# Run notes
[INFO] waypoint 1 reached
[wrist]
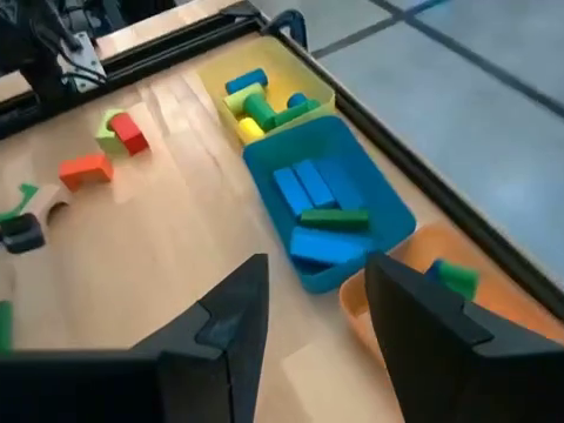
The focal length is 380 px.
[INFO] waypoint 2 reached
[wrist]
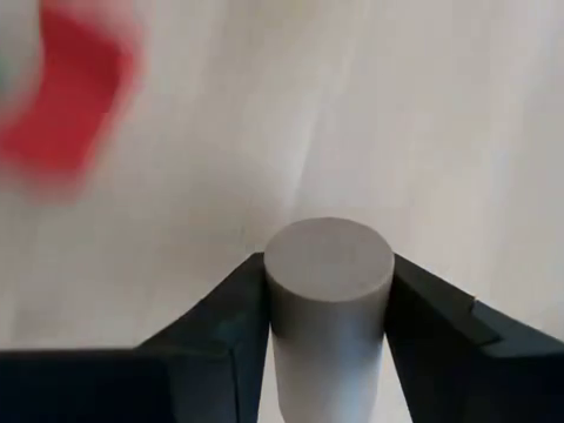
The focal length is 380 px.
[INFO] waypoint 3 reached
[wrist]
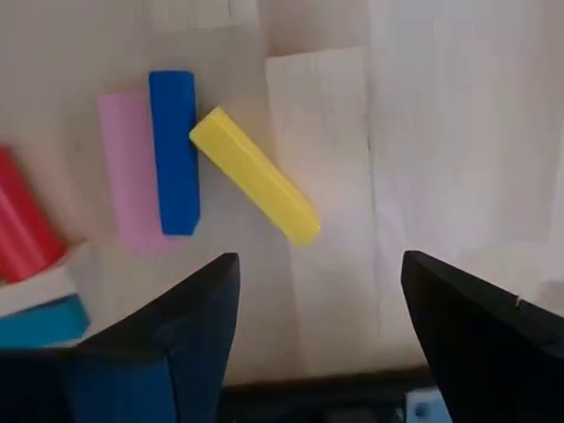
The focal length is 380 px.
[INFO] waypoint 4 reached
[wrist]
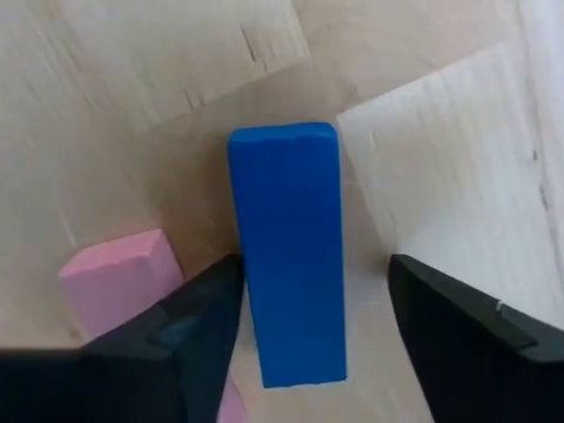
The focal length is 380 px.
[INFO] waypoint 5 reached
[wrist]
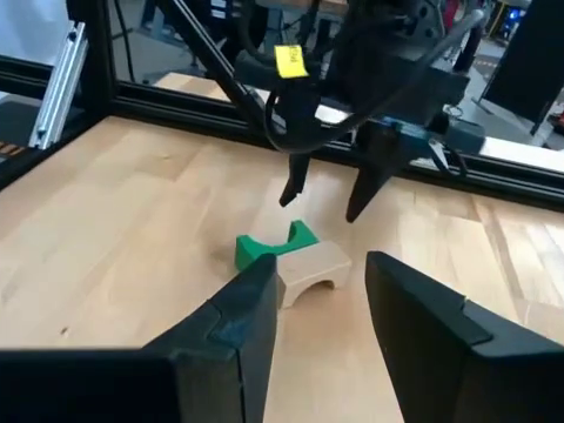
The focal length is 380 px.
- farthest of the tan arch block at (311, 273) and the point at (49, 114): The point at (49, 114)
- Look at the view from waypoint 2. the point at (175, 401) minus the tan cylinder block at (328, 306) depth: -39 millimeters
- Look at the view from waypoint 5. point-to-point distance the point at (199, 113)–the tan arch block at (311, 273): 314 millimeters
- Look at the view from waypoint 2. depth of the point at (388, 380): 165 millimeters
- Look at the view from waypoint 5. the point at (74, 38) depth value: 431 millimeters
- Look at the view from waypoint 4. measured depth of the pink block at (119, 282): 92 millimeters
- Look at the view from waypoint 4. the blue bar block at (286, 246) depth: 86 millimeters
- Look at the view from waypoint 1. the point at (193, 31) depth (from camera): 697 millimeters
